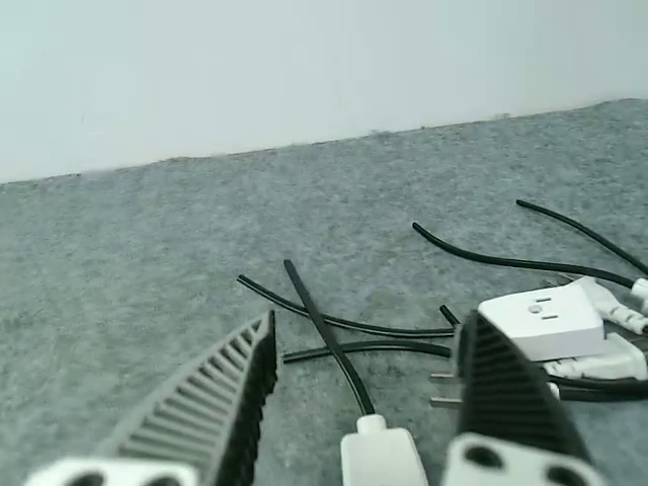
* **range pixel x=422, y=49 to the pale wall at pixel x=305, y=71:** 10.2 cm.
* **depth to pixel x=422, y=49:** 39.3 cm.
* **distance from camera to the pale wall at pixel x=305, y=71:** 39.4 cm.
